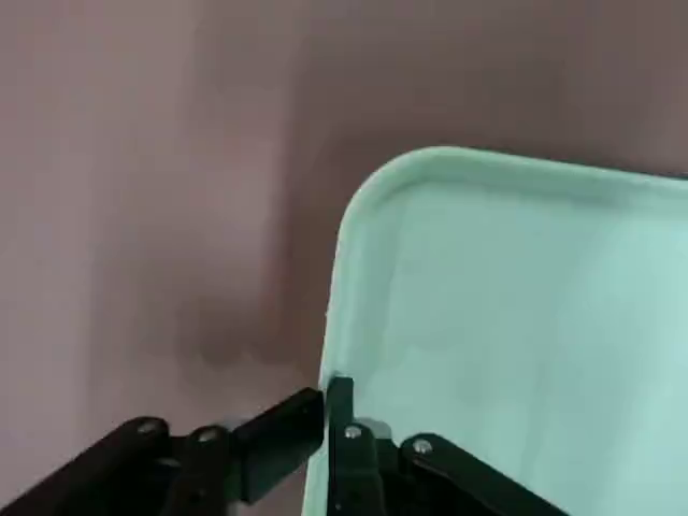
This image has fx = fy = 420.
1. From this vantage point, how far off is the green tray @ 516,321? Give it in millimeters.
147mm.
2. From this vantage point, how far off is the surface at 45,146? Give it in millimeters.
145mm.
3. From this vantage point, how far off is the surface at 516,342? Give it in millimeters.
149mm.
4. From this vantage point, how far off is the surface at 532,231? Give it in millimeters.
140mm.
5. From this vantage point, how far off is the surface at 310,46? Give it in millimeters.
141mm.
6. From this vantage point, how far off is the surface at 168,338? Give it in millimeters.
159mm.
7. Report the depth value at the surface at 39,297. Give it in millimeters.
154mm.
8. Along the viewing direction, how far away is the surface at 108,147? Give it in millimeters.
145mm.
